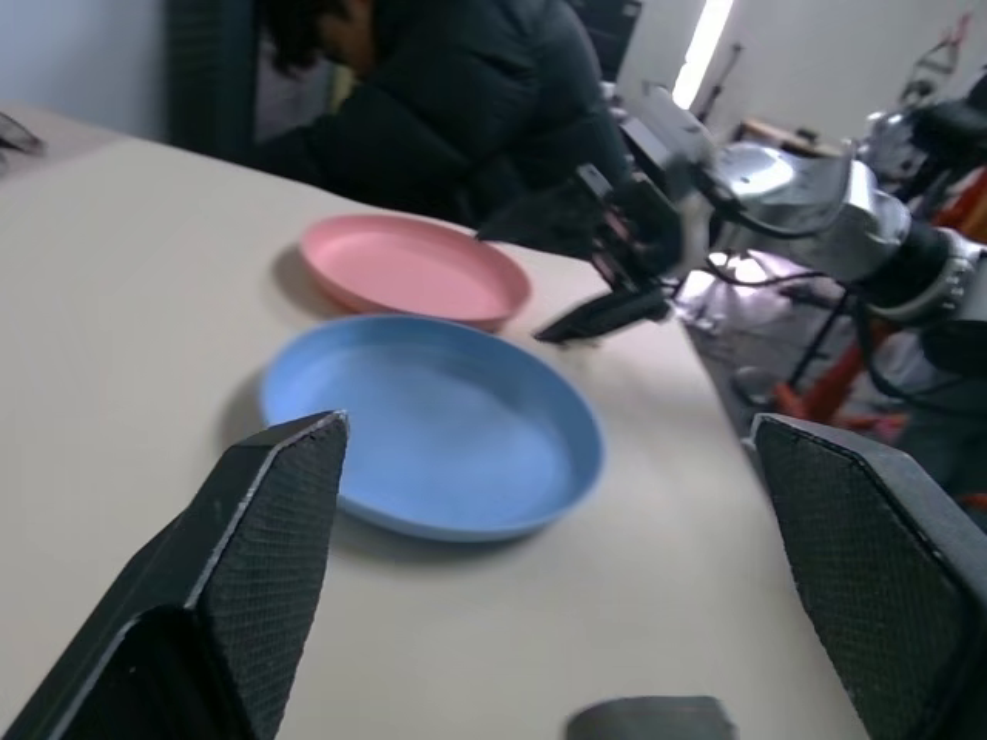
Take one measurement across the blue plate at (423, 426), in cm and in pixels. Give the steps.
Physical size: about 18.0 cm
Edges: (266, 374), (593, 483)
Size in the image = sqrt((593 - 266)^2 + (483 - 374)^2) = 345 px
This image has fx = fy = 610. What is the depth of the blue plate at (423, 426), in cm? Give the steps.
Distance from the camera = focal length * physical size / size in the image = 610 * 18.0 / 345 = 31.8 cm
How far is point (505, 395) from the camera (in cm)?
39.1
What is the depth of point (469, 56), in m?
0.807
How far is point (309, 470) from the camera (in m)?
0.086
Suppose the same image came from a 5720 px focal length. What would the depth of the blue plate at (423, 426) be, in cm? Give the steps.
Distance from the camera = focal length * physical size / size in the image = 5720 * 18.0 / 345 = 298.4 cm
